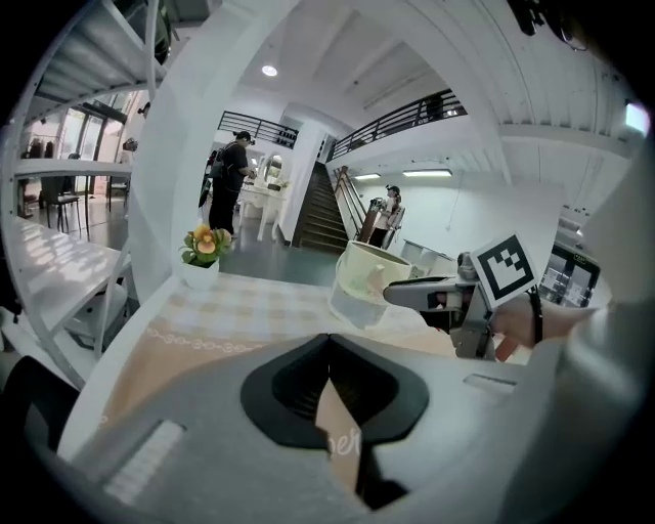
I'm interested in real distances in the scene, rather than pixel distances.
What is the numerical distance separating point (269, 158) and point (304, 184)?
1007 millimetres

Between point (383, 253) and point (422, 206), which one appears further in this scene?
point (422, 206)

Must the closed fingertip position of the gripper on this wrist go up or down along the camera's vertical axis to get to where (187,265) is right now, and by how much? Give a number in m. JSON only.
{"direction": "up", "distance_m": 0.042}

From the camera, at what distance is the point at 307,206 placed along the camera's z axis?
2.423 meters

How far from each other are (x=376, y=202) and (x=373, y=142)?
163.7 cm

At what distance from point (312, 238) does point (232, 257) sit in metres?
1.711

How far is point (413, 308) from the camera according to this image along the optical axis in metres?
0.178

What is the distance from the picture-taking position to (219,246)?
0.296m

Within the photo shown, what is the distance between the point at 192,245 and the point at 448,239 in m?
3.495

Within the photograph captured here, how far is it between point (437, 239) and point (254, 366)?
353.6 cm

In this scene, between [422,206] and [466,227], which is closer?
[466,227]

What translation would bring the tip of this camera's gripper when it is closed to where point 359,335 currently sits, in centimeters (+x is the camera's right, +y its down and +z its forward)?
(7.2, 12.3, 22.6)

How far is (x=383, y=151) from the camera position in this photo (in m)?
2.780

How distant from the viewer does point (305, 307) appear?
38.1 cm

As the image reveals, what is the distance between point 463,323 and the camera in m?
0.146

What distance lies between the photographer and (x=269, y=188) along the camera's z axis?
7.797 ft

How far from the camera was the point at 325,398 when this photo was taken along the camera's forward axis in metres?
0.179

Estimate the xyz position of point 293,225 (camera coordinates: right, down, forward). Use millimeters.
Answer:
(-541, -582, 2524)

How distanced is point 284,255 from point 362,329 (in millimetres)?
1983

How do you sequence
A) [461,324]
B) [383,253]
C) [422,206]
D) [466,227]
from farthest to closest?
1. [422,206]
2. [466,227]
3. [383,253]
4. [461,324]

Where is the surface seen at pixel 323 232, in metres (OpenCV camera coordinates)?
(-0.034, -0.595, 3.302)

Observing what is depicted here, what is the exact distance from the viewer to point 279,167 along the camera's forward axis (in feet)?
8.404

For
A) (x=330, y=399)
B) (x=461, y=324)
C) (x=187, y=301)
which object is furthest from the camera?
(x=187, y=301)

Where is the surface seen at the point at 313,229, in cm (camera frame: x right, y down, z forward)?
(-24.8, -64.3, 319.9)

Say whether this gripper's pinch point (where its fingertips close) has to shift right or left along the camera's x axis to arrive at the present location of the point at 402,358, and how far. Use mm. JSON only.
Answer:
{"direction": "right", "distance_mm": 31}

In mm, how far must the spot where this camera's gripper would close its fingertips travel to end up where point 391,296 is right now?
121

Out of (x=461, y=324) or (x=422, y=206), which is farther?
(x=422, y=206)
